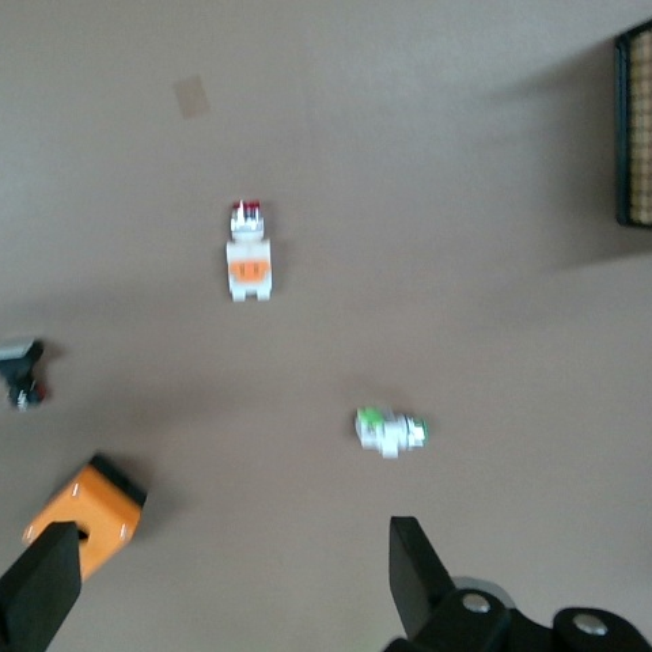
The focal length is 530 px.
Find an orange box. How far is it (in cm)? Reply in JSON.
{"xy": [101, 501], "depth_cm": 47.8}
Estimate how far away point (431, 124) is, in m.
0.442
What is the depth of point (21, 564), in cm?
12.5
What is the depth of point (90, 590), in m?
0.573
